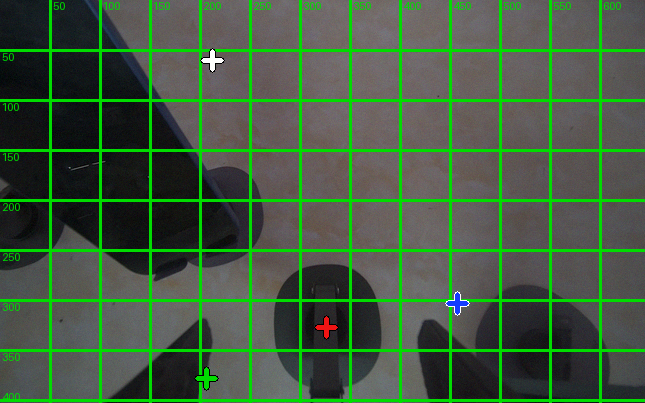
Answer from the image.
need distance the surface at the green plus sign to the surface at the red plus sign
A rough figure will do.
0.11 metres.
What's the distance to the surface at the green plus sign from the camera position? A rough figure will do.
0.17 metres.
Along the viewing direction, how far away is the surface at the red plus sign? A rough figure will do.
0.15 metres.
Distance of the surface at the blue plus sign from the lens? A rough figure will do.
0.18 metres.
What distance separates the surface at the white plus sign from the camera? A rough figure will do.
0.24 metres.
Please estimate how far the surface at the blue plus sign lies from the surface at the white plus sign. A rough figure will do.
0.32 metres.
